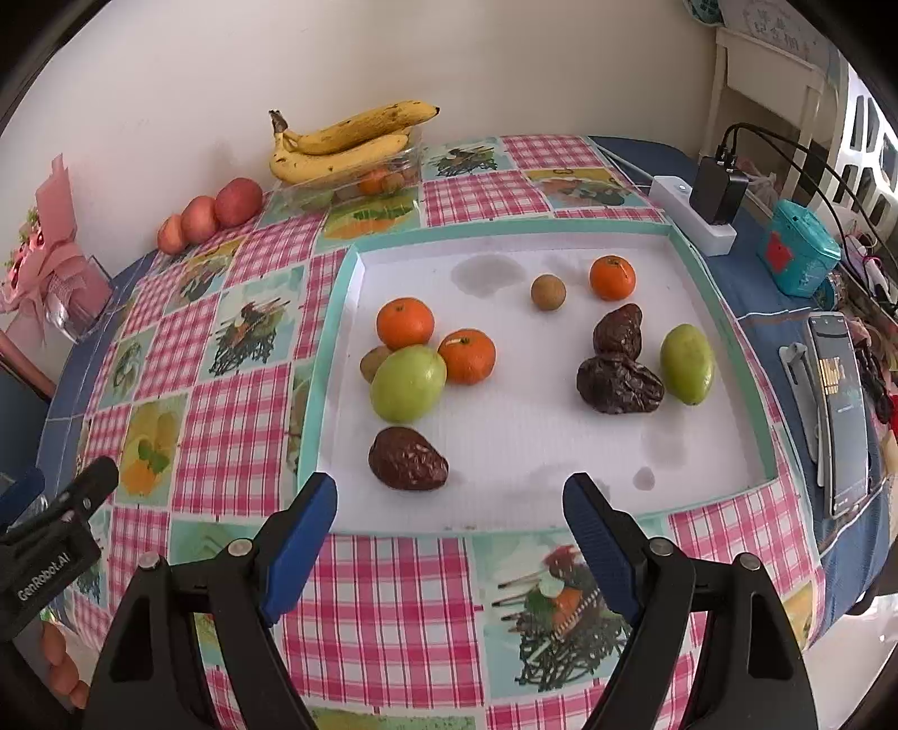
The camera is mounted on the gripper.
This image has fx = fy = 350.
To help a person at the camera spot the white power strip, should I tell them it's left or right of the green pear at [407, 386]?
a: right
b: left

a: right

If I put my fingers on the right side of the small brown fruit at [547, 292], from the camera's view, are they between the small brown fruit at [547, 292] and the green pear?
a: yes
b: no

b: no

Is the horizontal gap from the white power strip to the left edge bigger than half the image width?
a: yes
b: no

a: yes

